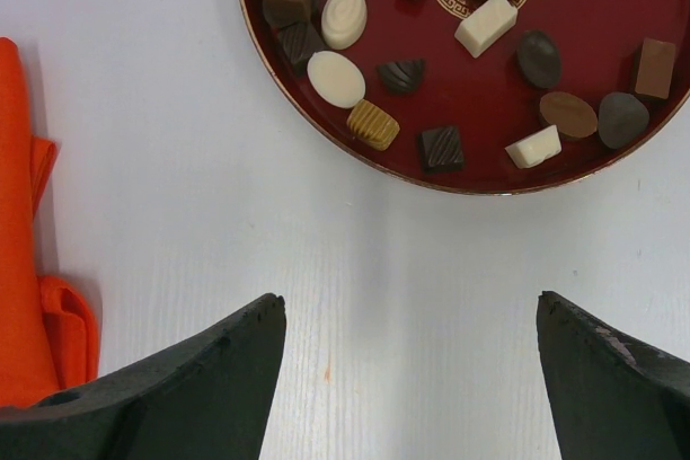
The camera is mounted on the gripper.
The red plate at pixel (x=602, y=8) sits 27 cm from the gripper's fingertips.
Centering the tool tip on the chocolate at pixel (x=539, y=58) calls for a sideways translation of 8 cm right.
Measured left/right from the fingertips, the orange cloth at pixel (x=15, y=335) sits 22 cm left.
The remaining forward travel before the fingers are even with the orange cloth at pixel (x=15, y=335) is 5 cm.
